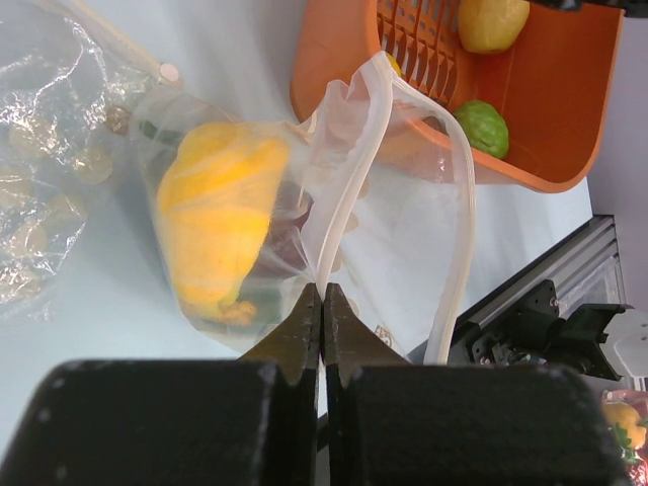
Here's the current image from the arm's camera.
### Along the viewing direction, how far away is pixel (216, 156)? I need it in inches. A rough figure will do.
9

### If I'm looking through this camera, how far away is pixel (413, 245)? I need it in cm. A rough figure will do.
48

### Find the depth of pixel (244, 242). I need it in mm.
235

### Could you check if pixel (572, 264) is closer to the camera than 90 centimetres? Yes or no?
yes

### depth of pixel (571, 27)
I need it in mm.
410

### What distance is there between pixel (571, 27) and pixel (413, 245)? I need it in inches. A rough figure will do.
11

